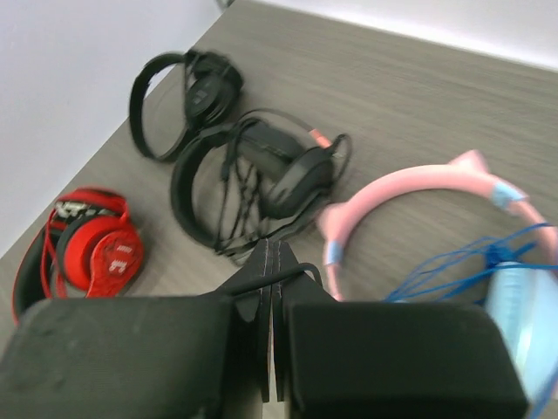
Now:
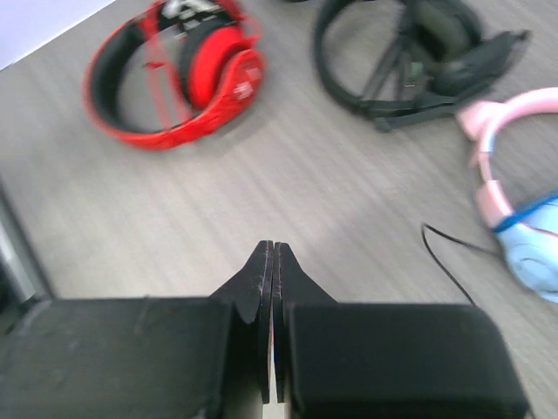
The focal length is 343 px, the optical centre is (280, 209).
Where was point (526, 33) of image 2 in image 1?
[340, 139]
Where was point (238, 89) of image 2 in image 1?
[113, 266]
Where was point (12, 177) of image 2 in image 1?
out of view
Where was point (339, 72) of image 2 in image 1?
[213, 212]
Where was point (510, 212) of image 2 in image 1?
hidden
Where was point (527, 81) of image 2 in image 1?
[378, 167]
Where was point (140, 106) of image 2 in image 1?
hidden
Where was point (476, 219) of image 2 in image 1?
hidden
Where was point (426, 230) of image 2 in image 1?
hidden
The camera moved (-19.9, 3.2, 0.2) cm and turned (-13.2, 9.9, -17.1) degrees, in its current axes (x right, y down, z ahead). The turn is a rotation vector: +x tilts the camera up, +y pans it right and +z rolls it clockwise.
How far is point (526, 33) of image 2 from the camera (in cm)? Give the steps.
Match in image 1: (340, 139)
Lens distortion: small
With the camera's turn undone = (340, 139) rotated by (13.2, -9.9, 17.1) degrees = (314, 68)
Disparity in x = 314 - 526 = -212 px
Pixels from centre = 314 - 280 = 34 px
Depth = (focal length * move right - pixels from centre * move ahead) / disparity = (343 * (-19.9) - 34 * 0.2) / (-212) = (-6825.7 - 6.8) / (-212) = -6832.5 / (-212) = 32.2 cm
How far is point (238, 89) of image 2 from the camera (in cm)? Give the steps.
Match in image 1: (113, 266)
Lens distortion: small
With the camera's turn undone = (113, 266) rotated by (13.2, -9.9, 17.1) degrees = (33, 122)
Disparity in x = 33 - 238 = -205 px
Pixels from centre = 33 - 280 = -247 px
Depth = (focal length * move right - pixels from centre * move ahead) / disparity = (343 * (-19.9) - (-247) * 0.2) / (-205) = (-6825.7 - (-49.4)) / (-205) = -6776.3 / (-205) = 33.1 cm
